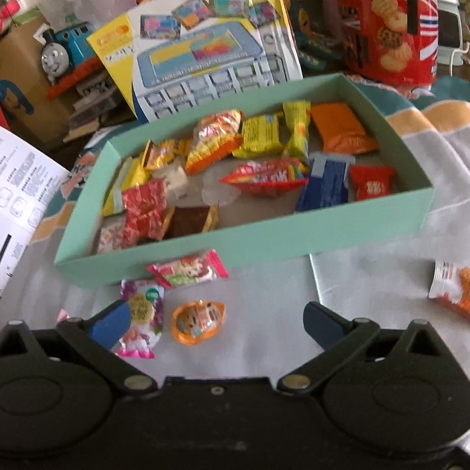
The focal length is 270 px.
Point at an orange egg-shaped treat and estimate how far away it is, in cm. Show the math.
Position in the image: (197, 320)
Edges: (195, 345), (198, 300)
Size in the image = √((198 − 195)² + (345 − 300)²) = 45 px
True size ≈ 3.9 cm
Depth = focal length × true size ÷ size in the image = 270 × 3.9 ÷ 45 = 23.4 cm
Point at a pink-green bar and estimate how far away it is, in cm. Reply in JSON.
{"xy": [188, 271], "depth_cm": 23.3}
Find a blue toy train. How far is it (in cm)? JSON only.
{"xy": [65, 54], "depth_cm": 46.0}
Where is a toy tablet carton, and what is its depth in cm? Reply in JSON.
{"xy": [206, 58], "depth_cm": 35.9}
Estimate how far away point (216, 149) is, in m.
0.323
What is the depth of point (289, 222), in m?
0.198
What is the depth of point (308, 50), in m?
0.421
